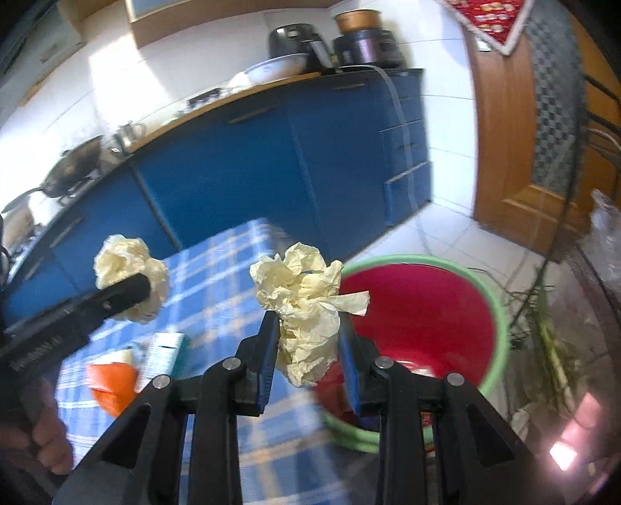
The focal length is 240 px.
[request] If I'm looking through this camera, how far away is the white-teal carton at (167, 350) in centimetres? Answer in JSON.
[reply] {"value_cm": 23}
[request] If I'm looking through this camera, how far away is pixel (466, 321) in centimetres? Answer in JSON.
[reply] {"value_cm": 26}
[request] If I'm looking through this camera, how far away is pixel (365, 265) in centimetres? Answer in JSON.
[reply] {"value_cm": 33}
